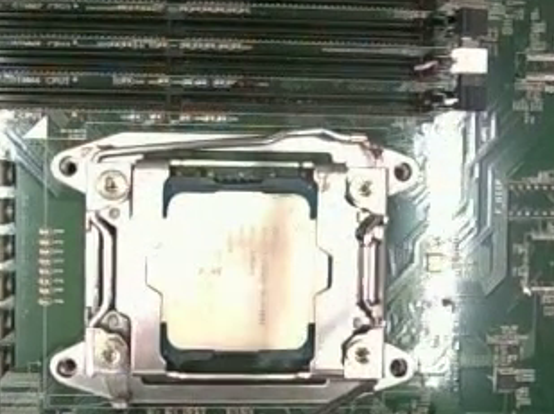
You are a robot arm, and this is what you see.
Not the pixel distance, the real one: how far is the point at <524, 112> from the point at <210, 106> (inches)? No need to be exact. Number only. 4
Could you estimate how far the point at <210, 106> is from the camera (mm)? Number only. 200
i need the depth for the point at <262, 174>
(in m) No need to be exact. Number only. 0.20
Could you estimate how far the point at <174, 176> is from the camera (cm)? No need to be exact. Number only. 20
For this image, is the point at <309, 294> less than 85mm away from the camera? no
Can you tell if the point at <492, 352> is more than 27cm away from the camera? no
